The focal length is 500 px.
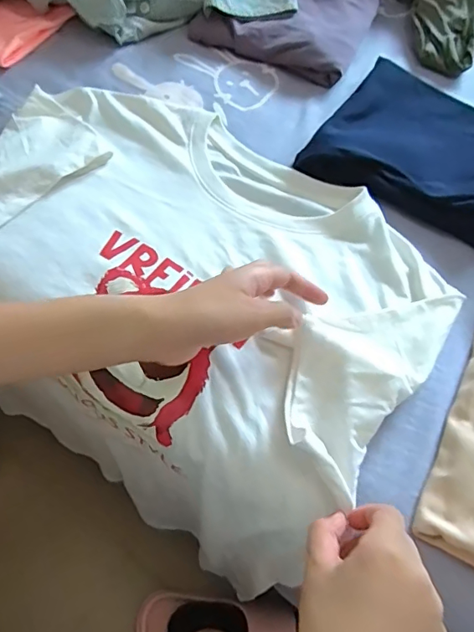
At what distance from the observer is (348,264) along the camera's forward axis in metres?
0.46

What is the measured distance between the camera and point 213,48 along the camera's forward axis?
60.7 centimetres

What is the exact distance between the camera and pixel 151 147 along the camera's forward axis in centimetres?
50.1

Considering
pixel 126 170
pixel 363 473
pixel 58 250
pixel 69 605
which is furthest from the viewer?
pixel 69 605

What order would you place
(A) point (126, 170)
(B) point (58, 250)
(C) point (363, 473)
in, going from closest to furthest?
(C) point (363, 473), (B) point (58, 250), (A) point (126, 170)

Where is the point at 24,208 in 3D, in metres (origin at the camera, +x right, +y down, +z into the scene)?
(-0.197, -0.099, 0.448)

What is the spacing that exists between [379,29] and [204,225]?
1.305 ft

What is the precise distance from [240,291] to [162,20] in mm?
444

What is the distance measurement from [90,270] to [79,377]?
0.308ft

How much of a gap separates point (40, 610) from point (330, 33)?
33.31 inches

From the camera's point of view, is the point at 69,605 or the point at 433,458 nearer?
the point at 433,458

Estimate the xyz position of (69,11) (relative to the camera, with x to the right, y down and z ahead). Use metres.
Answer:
(-0.204, -0.367, 0.589)

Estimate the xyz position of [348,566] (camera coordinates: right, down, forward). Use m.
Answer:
(0.061, 0.139, 0.285)

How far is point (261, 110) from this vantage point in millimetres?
561

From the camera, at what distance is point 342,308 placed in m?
0.42

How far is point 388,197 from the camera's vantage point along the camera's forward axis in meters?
0.50

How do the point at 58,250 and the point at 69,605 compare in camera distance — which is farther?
the point at 69,605

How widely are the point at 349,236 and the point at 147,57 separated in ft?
1.09

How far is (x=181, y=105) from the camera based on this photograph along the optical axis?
0.55m

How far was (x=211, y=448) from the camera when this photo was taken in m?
0.38

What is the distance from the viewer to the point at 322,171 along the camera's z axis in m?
0.50

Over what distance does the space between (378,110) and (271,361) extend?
0.33 metres
